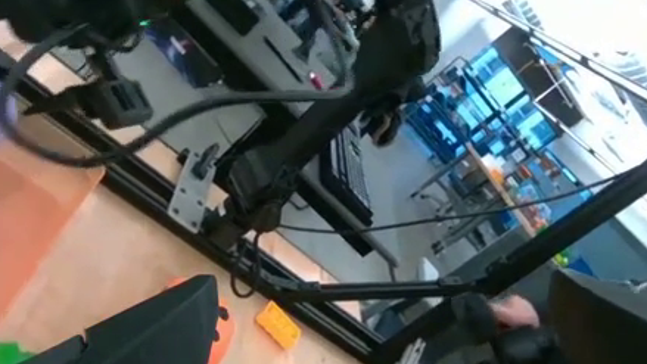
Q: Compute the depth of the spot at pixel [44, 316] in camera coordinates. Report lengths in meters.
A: Roughly 0.427 meters.
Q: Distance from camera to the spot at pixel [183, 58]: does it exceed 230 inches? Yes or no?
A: No.
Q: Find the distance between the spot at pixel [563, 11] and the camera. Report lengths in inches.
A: Roughly 171.2 inches.
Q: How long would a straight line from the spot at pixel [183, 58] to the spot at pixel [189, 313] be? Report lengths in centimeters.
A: Roughly 324.4 centimeters.
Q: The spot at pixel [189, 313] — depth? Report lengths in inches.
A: Roughly 3.6 inches.
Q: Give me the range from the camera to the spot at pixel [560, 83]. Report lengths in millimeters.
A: Roughly 4433 millimeters.
